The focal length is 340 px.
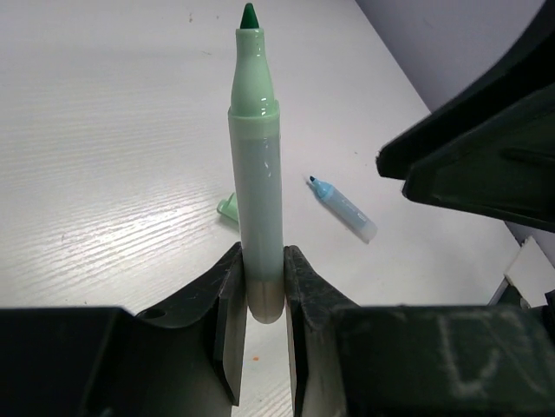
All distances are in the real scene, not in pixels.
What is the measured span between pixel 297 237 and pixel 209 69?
8.49 inches

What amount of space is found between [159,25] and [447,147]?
366mm

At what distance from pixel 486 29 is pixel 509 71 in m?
0.642

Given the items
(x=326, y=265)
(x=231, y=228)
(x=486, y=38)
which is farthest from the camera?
(x=486, y=38)

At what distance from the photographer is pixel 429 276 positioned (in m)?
0.439

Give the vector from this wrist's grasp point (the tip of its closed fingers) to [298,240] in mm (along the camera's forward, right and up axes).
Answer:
(197, 25, -11)

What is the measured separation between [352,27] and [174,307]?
0.701m

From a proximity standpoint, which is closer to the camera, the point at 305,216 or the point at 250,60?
the point at 250,60

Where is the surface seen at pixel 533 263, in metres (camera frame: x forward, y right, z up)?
(0.614, 0.464, -0.092)

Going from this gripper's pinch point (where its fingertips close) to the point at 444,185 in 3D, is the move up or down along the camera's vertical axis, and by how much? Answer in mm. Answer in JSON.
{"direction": "up", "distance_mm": 27}

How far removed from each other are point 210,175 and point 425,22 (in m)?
0.625

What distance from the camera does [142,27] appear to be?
1.172ft

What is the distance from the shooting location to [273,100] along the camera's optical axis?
0.090 metres

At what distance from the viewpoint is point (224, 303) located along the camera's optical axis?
0.083 metres

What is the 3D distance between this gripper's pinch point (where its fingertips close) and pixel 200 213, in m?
0.166

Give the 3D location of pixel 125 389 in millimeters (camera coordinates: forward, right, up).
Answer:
(31, -14, -16)

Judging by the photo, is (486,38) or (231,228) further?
(486,38)

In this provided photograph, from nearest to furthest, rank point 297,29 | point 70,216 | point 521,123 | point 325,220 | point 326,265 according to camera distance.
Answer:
point 521,123 < point 70,216 < point 326,265 < point 325,220 < point 297,29

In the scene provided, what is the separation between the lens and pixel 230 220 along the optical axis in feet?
1.031

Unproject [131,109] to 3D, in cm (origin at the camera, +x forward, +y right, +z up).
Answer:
(30.8, -13.6, 9.4)

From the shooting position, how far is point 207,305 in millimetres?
80

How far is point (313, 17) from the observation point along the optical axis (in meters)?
0.576

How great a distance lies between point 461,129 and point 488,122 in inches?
0.69

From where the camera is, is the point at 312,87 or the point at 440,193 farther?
the point at 312,87

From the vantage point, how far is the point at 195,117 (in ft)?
1.128

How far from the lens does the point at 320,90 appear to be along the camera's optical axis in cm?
48.9

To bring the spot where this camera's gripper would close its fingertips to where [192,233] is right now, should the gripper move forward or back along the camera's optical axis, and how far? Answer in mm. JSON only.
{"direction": "forward", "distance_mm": 139}
